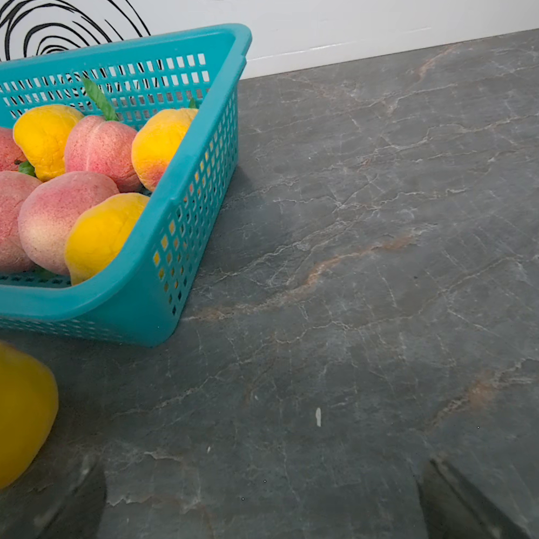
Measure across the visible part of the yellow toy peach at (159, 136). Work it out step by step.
Actual span ≈ 5.9 cm
Endpoints: (137, 176), (175, 109)
Span in the image = √((175 - 137)² + (176 - 109)²) = 77 px
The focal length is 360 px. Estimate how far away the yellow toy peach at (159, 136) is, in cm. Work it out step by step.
Depth = focal length · actual span / span in the image = 360 · 5.9 / 77 = 27.6 cm
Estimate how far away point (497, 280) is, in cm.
22.5
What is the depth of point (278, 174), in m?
0.336
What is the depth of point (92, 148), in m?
0.309
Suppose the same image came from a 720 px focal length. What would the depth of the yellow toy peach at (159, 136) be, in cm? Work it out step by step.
Depth = focal length · actual span / span in the image = 720 · 5.9 / 77 = 55.2 cm
